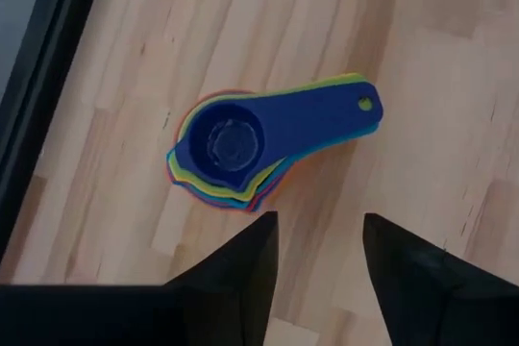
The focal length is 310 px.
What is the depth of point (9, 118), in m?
0.274
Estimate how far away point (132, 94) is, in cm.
28.2
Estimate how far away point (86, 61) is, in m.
0.288
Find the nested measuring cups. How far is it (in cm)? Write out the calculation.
Location: (263, 149)
Endpoints: (182, 186), (351, 73)
Size in the image = √((351 − 182)² + (186 − 73)²) = 203 px
True size ≈ 13.6 cm
Distance = focal length × true size ÷ size in the image = 310 × 13.6 ÷ 203 = 20.8 cm
